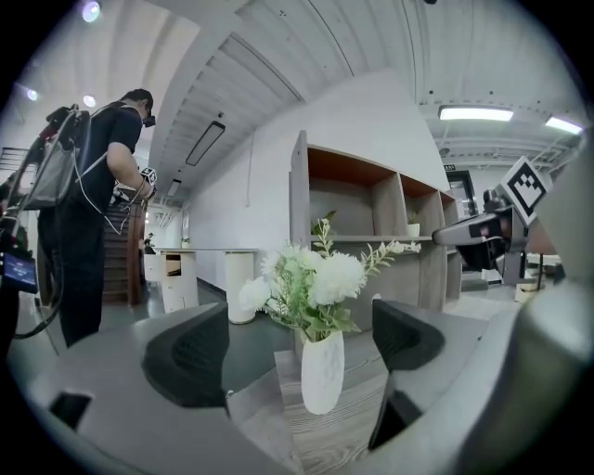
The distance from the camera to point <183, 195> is 354 centimeters.
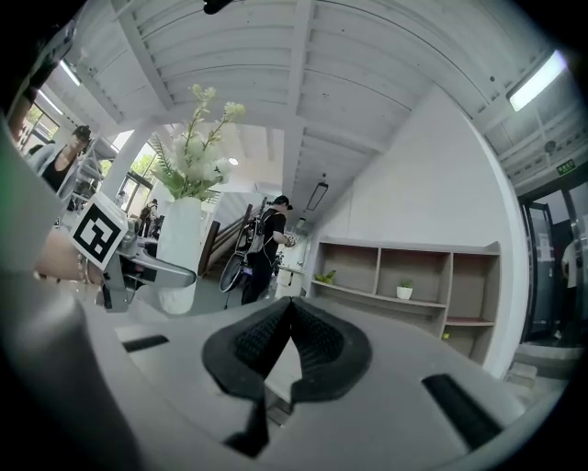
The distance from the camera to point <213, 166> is 22 centimeters.
